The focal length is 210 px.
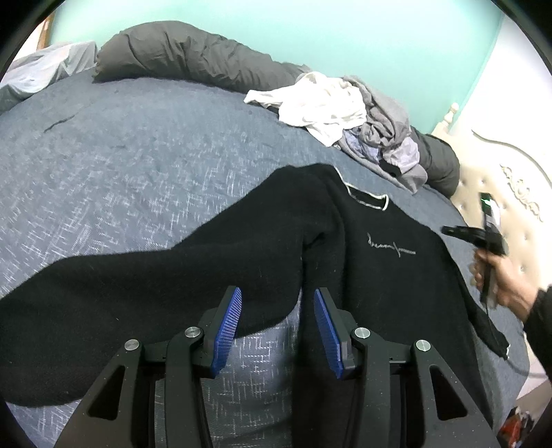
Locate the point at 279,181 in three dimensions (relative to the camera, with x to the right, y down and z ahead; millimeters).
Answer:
(4, -73, 284)

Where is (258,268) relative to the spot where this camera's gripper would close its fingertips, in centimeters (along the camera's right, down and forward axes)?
(-1.4, -0.8, 3.7)

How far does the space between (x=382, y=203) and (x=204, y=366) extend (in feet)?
1.549

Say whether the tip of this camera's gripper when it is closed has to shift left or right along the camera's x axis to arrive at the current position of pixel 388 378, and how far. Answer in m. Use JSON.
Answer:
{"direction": "right", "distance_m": 0.036}

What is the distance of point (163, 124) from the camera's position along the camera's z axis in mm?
306

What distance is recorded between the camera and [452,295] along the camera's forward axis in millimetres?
304

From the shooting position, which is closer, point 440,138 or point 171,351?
point 171,351

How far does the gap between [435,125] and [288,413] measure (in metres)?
1.627

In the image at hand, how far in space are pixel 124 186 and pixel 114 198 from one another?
21 mm

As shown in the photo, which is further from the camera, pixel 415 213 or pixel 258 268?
pixel 415 213

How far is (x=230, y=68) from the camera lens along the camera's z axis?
0.526 m

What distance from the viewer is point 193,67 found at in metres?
0.486

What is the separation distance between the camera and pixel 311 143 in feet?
1.717

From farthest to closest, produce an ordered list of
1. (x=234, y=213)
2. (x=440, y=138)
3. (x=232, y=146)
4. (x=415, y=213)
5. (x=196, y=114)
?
(x=440, y=138) > (x=415, y=213) > (x=196, y=114) > (x=232, y=146) > (x=234, y=213)

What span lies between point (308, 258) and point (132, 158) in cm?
25.8

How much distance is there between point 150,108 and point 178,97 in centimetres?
12.0

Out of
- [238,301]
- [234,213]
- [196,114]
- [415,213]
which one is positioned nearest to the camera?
[238,301]

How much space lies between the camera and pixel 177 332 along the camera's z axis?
0.412 feet

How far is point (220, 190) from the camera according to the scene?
0.814 feet

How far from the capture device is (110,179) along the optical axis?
184 millimetres

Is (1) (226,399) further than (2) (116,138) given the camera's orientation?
No

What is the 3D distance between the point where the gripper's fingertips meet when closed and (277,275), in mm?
44

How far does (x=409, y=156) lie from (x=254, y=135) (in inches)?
24.55

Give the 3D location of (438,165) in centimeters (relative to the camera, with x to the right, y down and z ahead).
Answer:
(78.6, -33.9, 77.1)

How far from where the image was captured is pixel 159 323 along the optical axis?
0.123 meters

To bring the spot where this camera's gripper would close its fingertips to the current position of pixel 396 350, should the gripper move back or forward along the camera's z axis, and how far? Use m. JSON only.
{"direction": "back", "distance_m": 0.063}

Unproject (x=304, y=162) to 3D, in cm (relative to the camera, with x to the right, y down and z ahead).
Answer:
(5.6, -14.7, 41.4)
